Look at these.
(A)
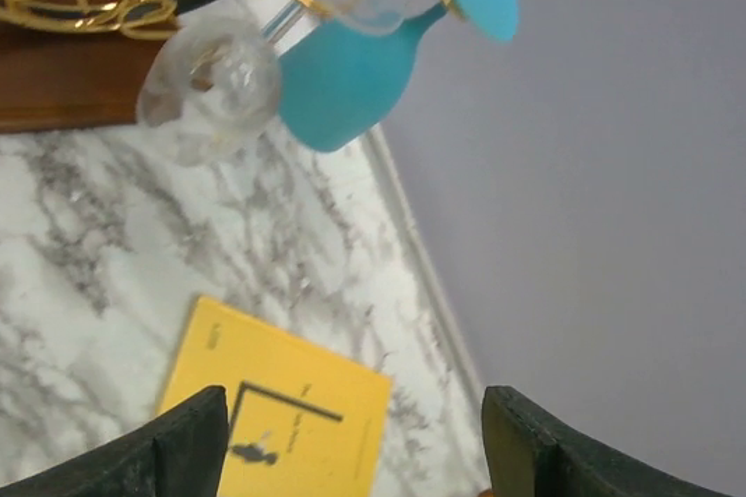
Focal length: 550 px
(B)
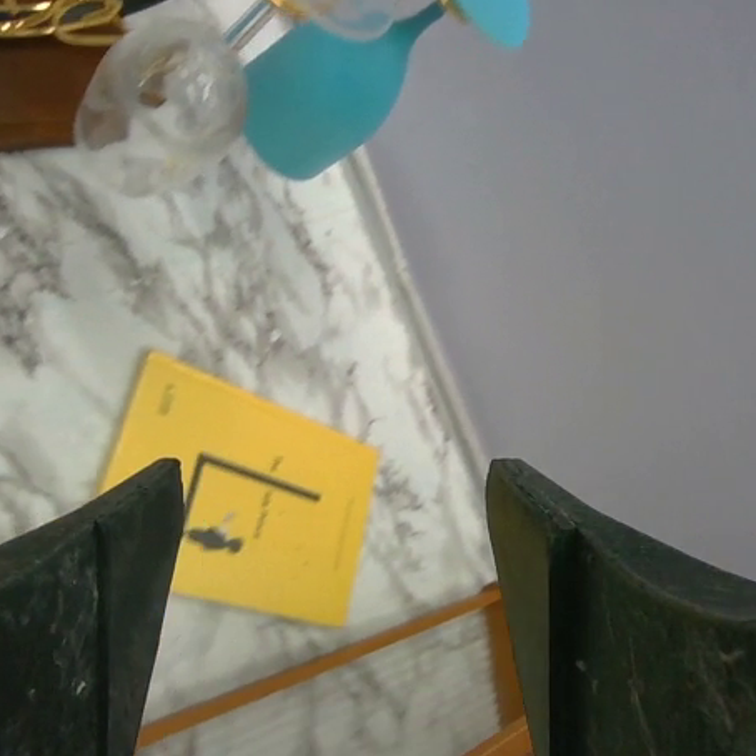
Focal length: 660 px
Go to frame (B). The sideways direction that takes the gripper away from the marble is right.
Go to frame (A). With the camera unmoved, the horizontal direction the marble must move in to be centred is right.
